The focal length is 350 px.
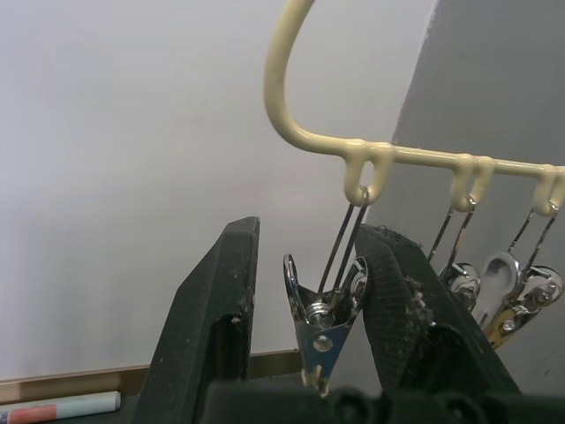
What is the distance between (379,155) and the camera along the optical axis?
0.332 ft

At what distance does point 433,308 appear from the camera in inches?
2.57

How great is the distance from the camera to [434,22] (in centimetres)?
79.6

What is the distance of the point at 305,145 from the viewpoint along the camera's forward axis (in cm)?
10.3

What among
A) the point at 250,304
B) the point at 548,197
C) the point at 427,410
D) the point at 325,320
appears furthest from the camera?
the point at 548,197

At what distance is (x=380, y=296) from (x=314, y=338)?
0.025 meters

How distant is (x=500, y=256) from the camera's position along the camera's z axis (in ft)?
0.304

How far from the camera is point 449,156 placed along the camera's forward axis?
0.118 metres

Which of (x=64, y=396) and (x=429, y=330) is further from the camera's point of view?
(x=64, y=396)

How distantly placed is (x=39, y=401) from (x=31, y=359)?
0.359ft

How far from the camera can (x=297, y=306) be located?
9.7cm

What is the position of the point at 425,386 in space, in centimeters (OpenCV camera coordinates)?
(2.8, 3.4, 6.7)

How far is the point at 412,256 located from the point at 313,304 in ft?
0.105

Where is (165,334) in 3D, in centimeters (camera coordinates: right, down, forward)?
(-2.1, 2.2, 6.2)

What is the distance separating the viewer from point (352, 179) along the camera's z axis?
105 mm

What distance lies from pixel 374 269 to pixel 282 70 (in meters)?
0.060

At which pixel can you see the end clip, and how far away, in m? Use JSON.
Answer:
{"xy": [322, 309], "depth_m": 0.095}

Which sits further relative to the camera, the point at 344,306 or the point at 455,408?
the point at 344,306
